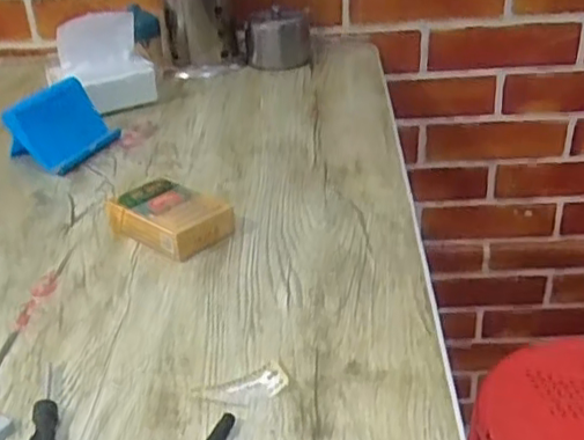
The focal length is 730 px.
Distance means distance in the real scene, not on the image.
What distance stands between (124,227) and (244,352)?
0.571ft

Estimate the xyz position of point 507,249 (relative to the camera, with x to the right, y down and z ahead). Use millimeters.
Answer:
(358, 49, 1216)

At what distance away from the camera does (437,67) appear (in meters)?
1.03

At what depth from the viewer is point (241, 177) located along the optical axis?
0.64 metres

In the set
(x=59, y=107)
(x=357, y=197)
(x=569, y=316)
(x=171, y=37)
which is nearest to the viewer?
(x=357, y=197)

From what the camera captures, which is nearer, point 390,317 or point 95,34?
point 390,317

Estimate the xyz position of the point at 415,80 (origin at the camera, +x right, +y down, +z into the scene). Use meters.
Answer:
(0.178, -0.200, 1.048)

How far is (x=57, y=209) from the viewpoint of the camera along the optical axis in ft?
2.01

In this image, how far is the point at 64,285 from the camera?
51.0 cm

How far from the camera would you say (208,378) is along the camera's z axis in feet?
1.35

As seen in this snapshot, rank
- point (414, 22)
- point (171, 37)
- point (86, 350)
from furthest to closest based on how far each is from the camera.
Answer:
point (414, 22), point (171, 37), point (86, 350)

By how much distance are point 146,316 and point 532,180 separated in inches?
33.33

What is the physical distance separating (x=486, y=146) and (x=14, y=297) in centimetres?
80.3

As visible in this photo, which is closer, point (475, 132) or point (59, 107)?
point (59, 107)

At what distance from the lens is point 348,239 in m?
0.54

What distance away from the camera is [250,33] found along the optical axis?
90.4cm

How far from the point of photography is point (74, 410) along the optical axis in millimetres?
398

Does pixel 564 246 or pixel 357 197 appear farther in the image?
pixel 564 246

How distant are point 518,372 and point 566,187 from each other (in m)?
0.42

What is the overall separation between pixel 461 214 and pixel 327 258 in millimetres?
708

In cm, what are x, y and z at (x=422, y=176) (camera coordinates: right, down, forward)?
(20.5, -6.8, 114.5)

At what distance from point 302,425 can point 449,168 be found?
0.81 metres

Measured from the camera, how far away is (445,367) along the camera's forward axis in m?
0.41
